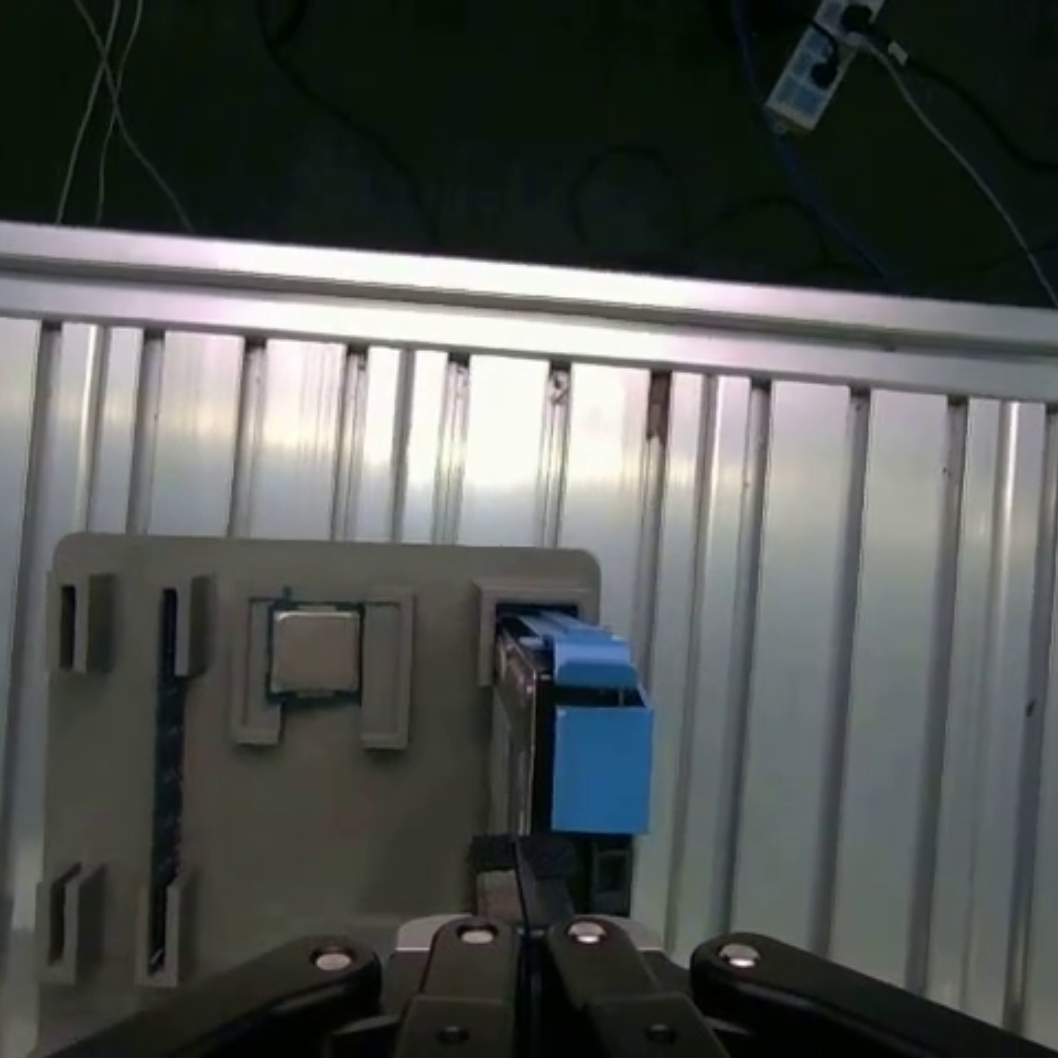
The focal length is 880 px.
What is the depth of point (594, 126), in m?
1.181
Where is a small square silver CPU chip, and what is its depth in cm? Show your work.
Pixel: (316, 644)
Edges: (272, 649), (358, 652)
Apparent size = √((358 − 272)² + (652 − 649)²) = 86 px
Real size ≈ 3.1 cm
Distance = focal length × real size ÷ apparent size = 880 × 3.1 ÷ 86 = 31.7 cm
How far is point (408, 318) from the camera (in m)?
0.345
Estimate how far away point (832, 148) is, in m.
1.193
